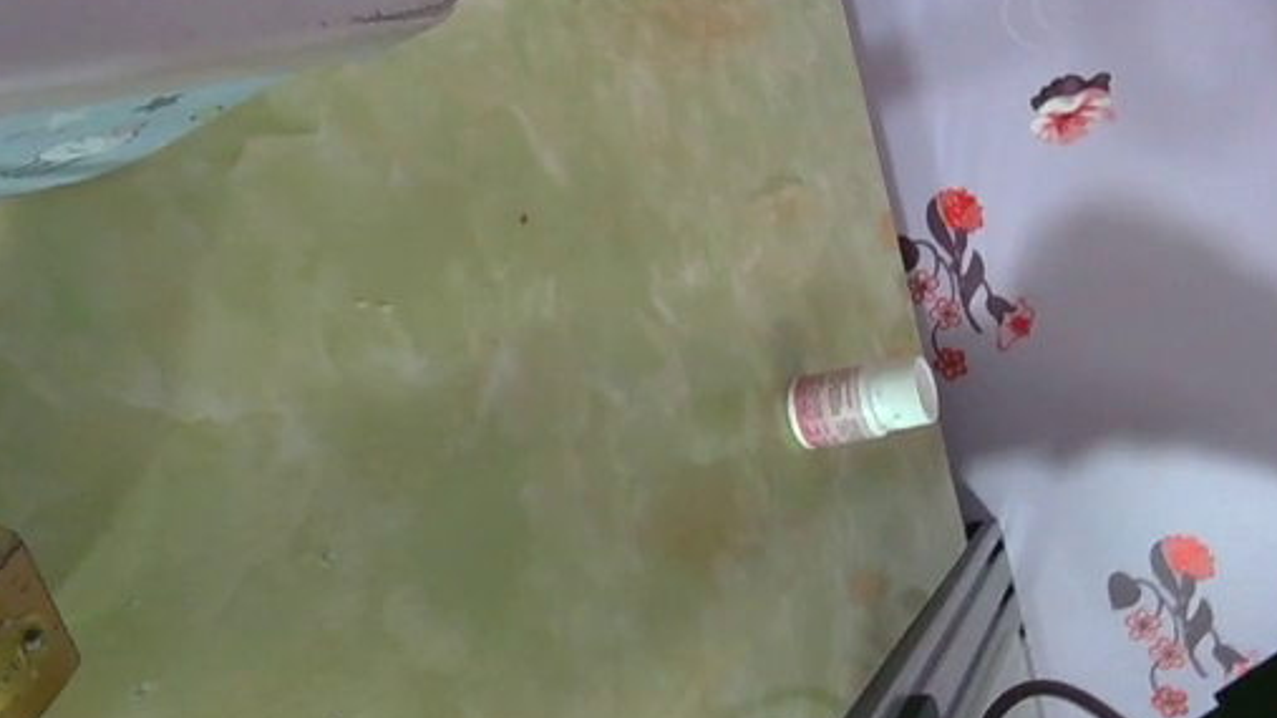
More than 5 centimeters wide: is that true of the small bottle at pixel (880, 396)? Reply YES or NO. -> NO
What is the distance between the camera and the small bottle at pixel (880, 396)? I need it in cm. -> Estimated at 36.4 centimeters.
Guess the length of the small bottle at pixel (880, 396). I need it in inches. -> Roughly 2.2 inches.
